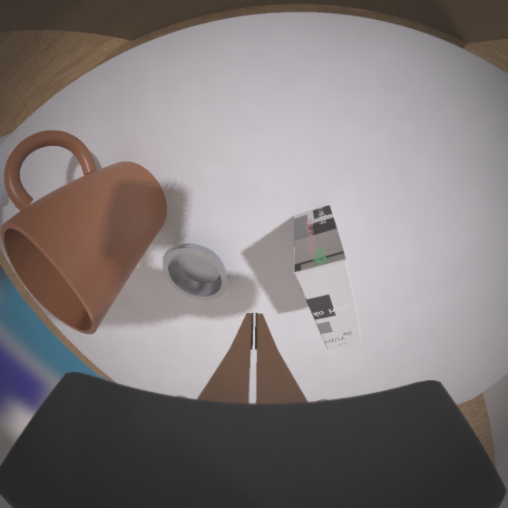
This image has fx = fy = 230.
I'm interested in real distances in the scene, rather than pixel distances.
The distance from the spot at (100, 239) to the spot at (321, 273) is 101 millimeters.
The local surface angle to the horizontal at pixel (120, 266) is 87°.
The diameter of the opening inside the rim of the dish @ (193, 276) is 44 millimeters.
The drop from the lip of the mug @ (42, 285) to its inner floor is 85 millimeters.
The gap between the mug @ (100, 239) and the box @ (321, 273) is 84 millimeters.
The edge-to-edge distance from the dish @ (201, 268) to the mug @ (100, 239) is 14 millimeters.
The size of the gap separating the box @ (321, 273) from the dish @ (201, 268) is 58 millimeters.
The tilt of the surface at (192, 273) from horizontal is 1°.
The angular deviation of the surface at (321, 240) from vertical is 0°.
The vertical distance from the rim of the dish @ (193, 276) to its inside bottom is 11 millimeters.
